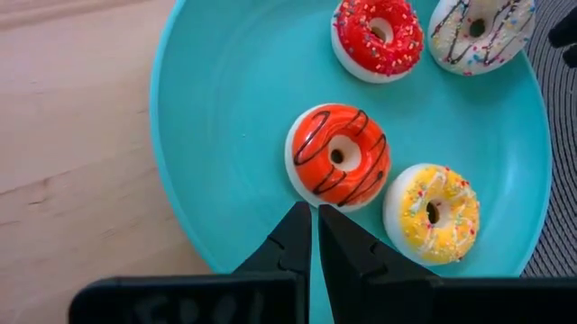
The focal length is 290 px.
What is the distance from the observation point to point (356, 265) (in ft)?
0.212

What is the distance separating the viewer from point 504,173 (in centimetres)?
16.1

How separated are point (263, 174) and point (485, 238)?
11.8cm

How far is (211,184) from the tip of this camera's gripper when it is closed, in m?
0.044

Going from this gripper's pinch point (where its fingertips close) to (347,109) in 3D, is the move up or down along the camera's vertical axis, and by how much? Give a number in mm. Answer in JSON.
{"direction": "up", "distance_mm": 44}

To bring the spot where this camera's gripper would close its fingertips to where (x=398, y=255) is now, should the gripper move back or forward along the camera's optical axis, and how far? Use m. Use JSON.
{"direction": "back", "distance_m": 0.042}

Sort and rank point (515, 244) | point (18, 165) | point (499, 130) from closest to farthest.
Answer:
point (18, 165) < point (515, 244) < point (499, 130)

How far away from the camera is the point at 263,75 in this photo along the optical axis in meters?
0.137

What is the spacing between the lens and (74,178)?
0.118m

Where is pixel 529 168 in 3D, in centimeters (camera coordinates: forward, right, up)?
(15.6, 12.9, -0.2)

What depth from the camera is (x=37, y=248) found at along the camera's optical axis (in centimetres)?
11.1

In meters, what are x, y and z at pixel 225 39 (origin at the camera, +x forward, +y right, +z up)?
(0.128, -0.029, 0.055)

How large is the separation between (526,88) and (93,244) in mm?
226

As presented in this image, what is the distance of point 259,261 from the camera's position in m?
0.063

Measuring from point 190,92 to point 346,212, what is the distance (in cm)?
8.5

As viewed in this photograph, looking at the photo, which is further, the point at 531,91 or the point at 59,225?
the point at 531,91

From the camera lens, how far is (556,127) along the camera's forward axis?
195 millimetres

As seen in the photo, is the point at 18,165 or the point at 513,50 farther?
the point at 513,50

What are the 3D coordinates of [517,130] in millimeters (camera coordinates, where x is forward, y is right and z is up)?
(162, 127, 19)

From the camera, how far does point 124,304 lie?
36mm

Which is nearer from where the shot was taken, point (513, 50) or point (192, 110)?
point (192, 110)

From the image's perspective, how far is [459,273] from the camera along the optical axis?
0.456 feet

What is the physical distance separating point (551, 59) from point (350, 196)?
0.653 ft

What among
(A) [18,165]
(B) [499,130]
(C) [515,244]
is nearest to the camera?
(A) [18,165]

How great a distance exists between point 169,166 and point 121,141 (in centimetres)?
3.4

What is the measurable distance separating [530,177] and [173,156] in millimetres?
178

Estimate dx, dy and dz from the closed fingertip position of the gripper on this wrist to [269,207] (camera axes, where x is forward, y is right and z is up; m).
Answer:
(0.016, -0.020, 0.001)
